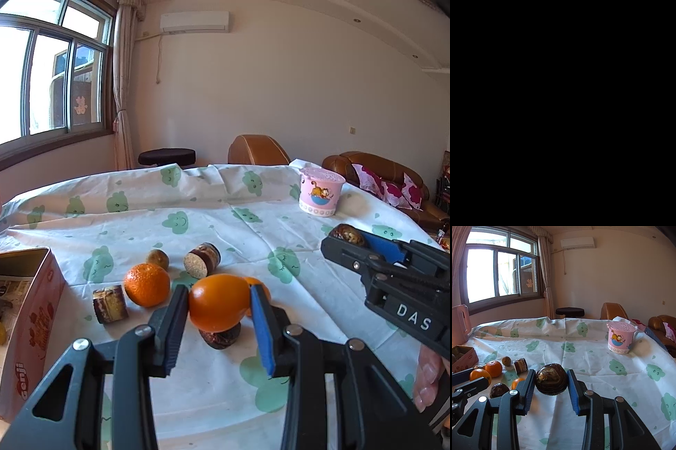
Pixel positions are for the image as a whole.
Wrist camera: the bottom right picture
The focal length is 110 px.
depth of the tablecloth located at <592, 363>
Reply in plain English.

Measured from the camera, the tablecloth located at <592, 363> is 260 millimetres away.

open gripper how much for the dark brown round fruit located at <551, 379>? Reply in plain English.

To fit around the dark brown round fruit located at <551, 379>, the fingers should spread 35 millimetres.

